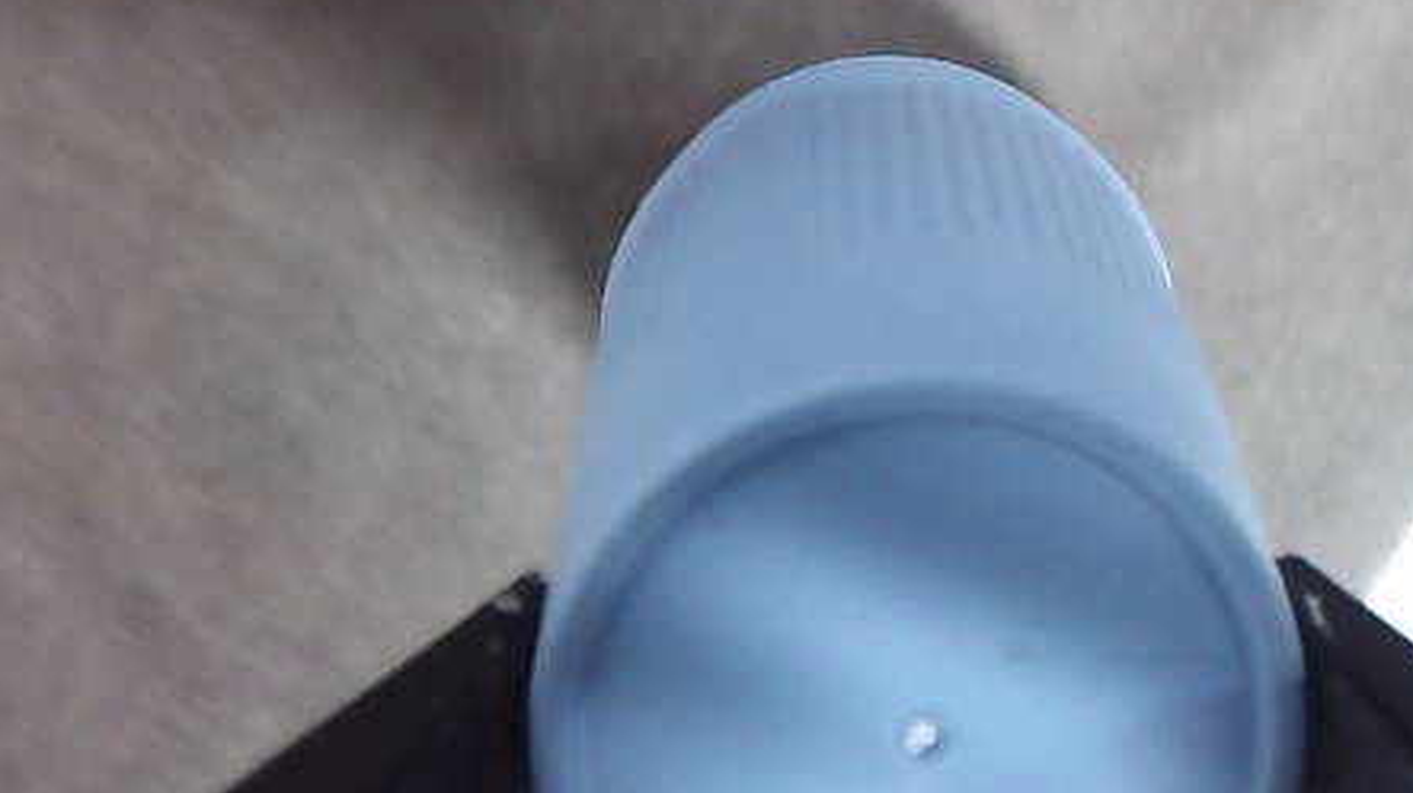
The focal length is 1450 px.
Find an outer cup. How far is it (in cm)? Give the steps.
Location: (915, 701)
Endpoints: (564, 543), (1264, 543)
Apparent size = 1264 - 564 = 700 px
True size ≈ 5.0 cm
Depth = focal length · true size / apparent size = 1450 · 5.0 / 700 = 10.4 cm
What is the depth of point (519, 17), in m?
0.236
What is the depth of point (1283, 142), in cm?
24.6
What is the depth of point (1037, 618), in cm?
10.3
